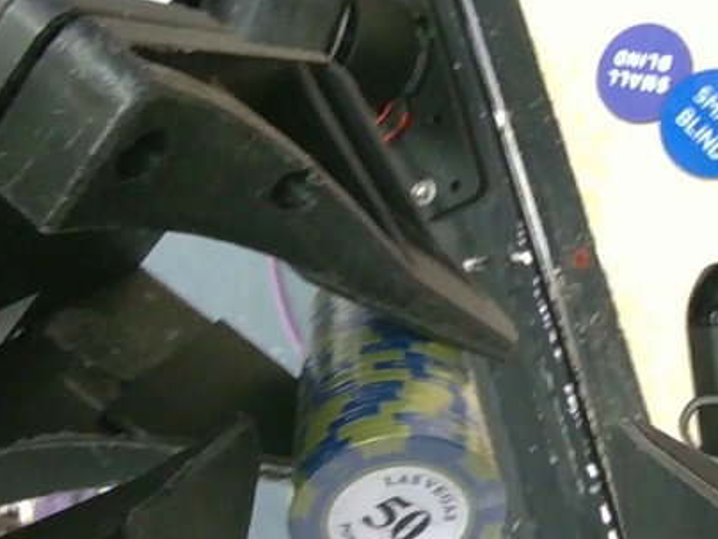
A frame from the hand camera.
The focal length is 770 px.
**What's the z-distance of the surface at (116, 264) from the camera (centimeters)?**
17.7

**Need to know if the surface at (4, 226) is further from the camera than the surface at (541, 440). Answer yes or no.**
No

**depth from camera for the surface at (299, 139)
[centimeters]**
15.7

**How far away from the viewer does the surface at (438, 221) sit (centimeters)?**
43.1

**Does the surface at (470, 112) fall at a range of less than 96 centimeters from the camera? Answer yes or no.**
Yes

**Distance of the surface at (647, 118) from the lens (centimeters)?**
34.6

